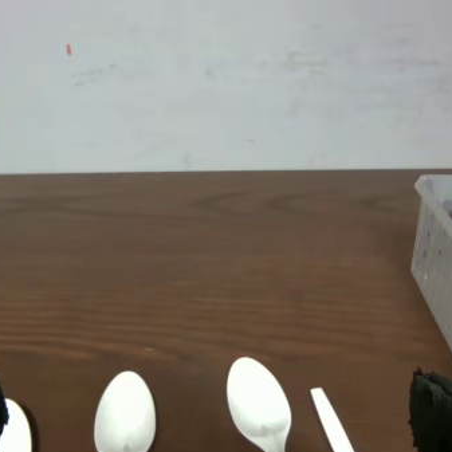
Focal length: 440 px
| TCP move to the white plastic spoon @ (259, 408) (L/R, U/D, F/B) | Right 3.6 cm, then down 14.1 cm, then forward 12.8 cm |
